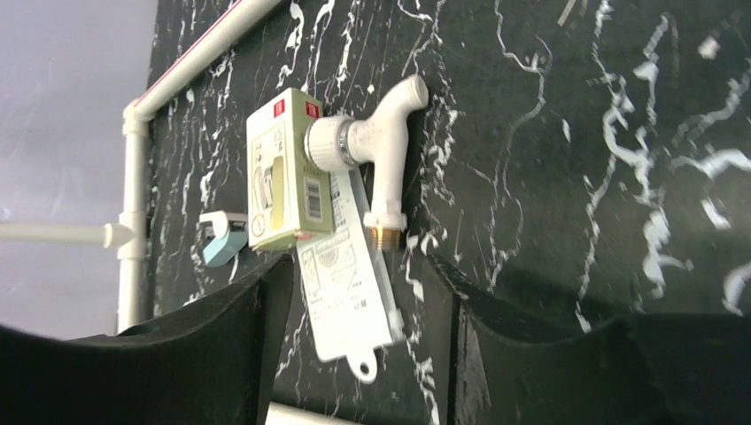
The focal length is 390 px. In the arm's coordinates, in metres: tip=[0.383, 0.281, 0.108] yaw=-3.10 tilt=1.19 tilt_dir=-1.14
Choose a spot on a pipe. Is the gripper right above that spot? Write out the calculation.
Pipe: pixel (348, 142)
Spot straight below the gripper: (471, 266)
Offset right in the image ≈ -0.066 m
Offset up in the image ≈ 0.081 m
Image right, in the arm's axes = (cos(yaw), sin(yaw)) = (cos(-3.10), sin(-3.10)) = (-0.999, -0.042)
Image up, in the arm's axes = (-sin(yaw), cos(yaw)) = (0.042, -0.999)
Move = offset right * image right + offset up * image up = -0.066 * (-0.999, -0.042) + 0.081 * (0.042, -0.999) = (0.069, -0.078) m
Target = tip + move = (0.383, 0.281) + (0.069, -0.078) = (0.452, 0.203) m
Length of the move = sqrt(0.069^2 + (-0.078)^2) = 0.104 m
Lined up (within 0.02 m)? 0.104 >= 0.02, so no
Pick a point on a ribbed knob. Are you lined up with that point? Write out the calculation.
Ribbed knob: pixel (327, 150)
Spot straight below the gripper: (471, 266)
Offset right in the image ≈ -0.079 m
Offset up in the image ≈ 0.076 m
Image right, in the arm's axes = (cos(yaw), sin(yaw)) = (cos(-3.10), sin(-3.10)) = (-0.999, -0.042)
Image up, in the arm's axes = (-sin(yaw), cos(yaw)) = (0.042, -0.999)
Move = offset right * image right + offset up * image up = -0.079 * (-0.999, -0.042) + 0.076 * (0.042, -0.999) = (0.082, -0.073) m
Target = tip + move = (0.383, 0.281) + (0.082, -0.073) = (0.465, 0.208) m
Length of the move = sqrt(0.082^2 + (-0.073)^2) = 0.110 m
Lined up (within 0.02 m)? 0.110 >= 0.02, so no
